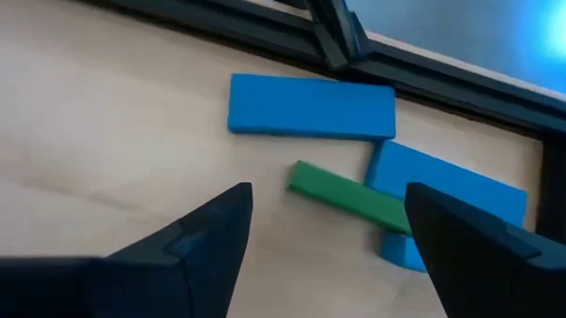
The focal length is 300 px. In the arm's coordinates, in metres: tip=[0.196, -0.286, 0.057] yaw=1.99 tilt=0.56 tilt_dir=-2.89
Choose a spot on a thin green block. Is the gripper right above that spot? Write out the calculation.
Thin green block: at (346, 196)
Going straight down, the gripper lands at: (305, 202)
Gap right in the picture: about 0.022 m
Gap up in the picture: about 0.003 m
Picture right, in the arm's axes = (cos(yaw), sin(yaw)) = (cos(1.99), sin(1.99)) = (-0.407, 0.913)
Picture up, in the arm's axes = (-sin(yaw), cos(yaw)) = (-0.913, -0.407)
Move = gap right * picture right + gap up * picture up = 0.022 * (-0.407, 0.913) + 0.003 * (-0.913, -0.407) = (-0.012, 0.019) m
Target = tip + move = (0.196, -0.286) + (-0.012, 0.019) = (0.184, -0.267) m
Distance to move = sqrt((-0.012)^2 + 0.019^2) = 0.022 m
Lined up (within 0.02 m)? 0.022 >= 0.02, so no
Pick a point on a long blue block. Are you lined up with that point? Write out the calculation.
Long blue block: at (312, 107)
Going straight down, the gripper lands at: (305, 202)
Gap right in the picture: about 0.002 m
Gap up in the picture: about 0.053 m
Picture right, in the arm's axes = (cos(yaw), sin(yaw)) = (cos(1.99), sin(1.99)) = (-0.407, 0.913)
Picture up, in the arm's axes = (-sin(yaw), cos(yaw)) = (-0.913, -0.407)
Move = gap right * picture right + gap up * picture up = 0.002 * (-0.407, 0.913) + 0.053 * (-0.913, -0.407) = (-0.049, -0.020) m
Target = tip + move = (0.196, -0.286) + (-0.049, -0.020) = (0.147, -0.306) m
Distance to move = sqrt((-0.049)^2 + (-0.020)^2) = 0.053 m
Lined up (within 0.02 m)? 0.053 >= 0.02, so no
